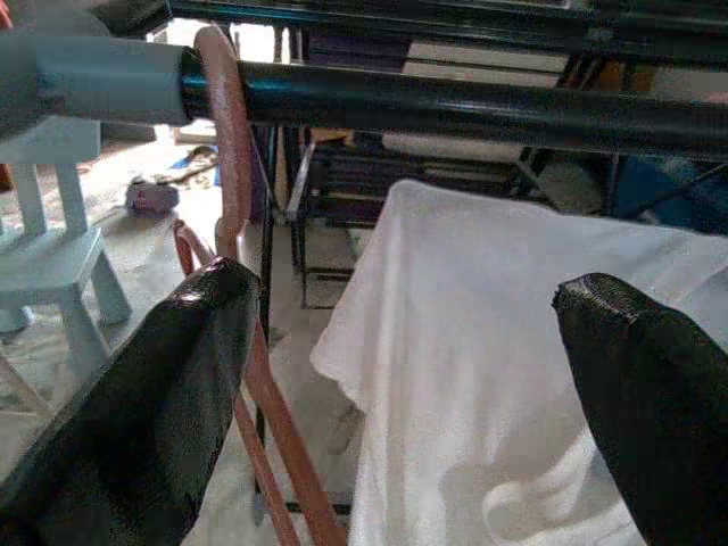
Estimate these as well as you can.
checking depth order, pixel 448,355 or pixel 345,321 nearer the camera?
pixel 448,355
Report the point-to-point distance between pixel 497,441 and pixel 96,92.
31.1 centimeters
From where this photo was taken, how far away is pixel 96,92?
12.4 centimeters
Give me the depth of pixel 182,358.
6.7 centimeters
Is it the case that pixel 621,456 lies farther from the camera than pixel 497,441? Answer yes or no.
no
